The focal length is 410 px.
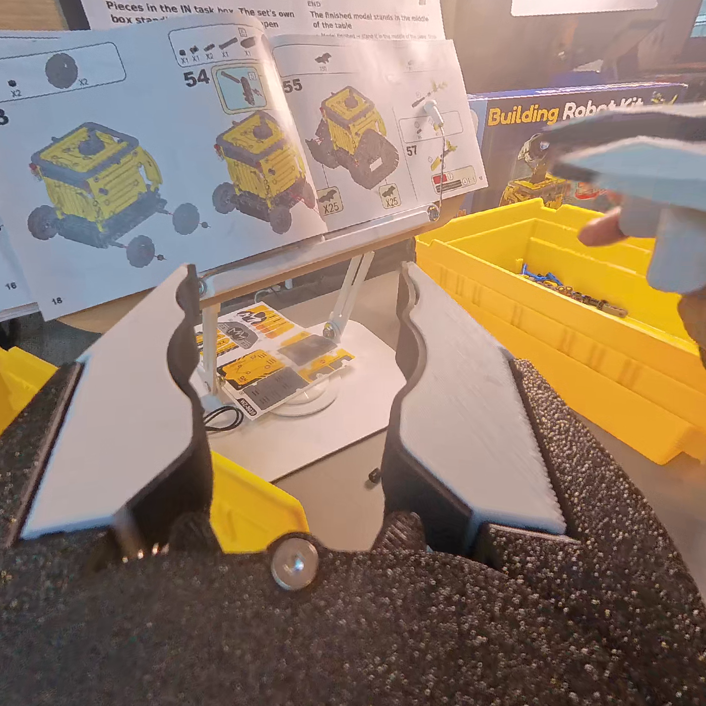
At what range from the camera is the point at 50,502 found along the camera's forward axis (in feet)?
0.20

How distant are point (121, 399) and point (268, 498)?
0.12 metres

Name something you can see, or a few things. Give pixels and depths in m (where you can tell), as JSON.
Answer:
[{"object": "open instruction booklet", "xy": [147, 157], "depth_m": 0.187}, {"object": "sticker sheet", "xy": [273, 357], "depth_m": 0.412}, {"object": "divided yellow bin", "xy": [556, 294]}]

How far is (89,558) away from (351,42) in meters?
0.33

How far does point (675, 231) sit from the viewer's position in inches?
6.54

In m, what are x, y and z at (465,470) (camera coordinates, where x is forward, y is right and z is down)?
(0.073, 0.018, 0.019)

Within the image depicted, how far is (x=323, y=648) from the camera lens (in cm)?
4.9

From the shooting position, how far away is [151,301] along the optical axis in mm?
105

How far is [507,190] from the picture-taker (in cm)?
54.2

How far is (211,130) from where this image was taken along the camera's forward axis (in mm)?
196

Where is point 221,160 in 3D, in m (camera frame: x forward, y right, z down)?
(0.201, -0.071, -0.104)

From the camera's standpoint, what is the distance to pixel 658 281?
182 mm

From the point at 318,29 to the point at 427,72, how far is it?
4.00 inches

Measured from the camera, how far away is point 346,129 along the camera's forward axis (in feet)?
0.88

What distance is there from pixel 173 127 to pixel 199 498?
0.19 metres
